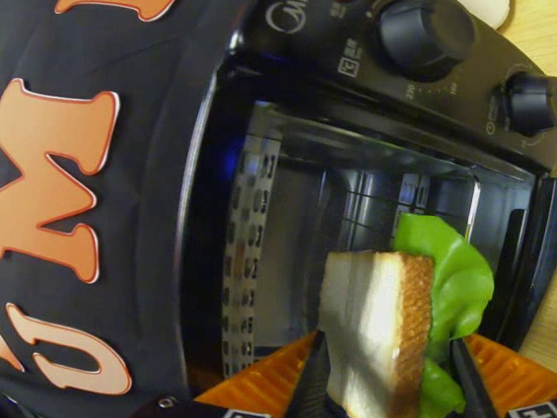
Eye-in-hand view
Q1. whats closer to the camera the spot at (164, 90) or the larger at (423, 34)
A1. the larger at (423, 34)

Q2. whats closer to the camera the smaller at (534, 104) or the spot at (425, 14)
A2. the spot at (425, 14)

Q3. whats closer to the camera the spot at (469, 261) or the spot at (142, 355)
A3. the spot at (469, 261)

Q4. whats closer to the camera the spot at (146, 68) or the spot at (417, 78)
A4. the spot at (417, 78)

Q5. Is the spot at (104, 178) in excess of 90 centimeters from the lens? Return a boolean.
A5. false

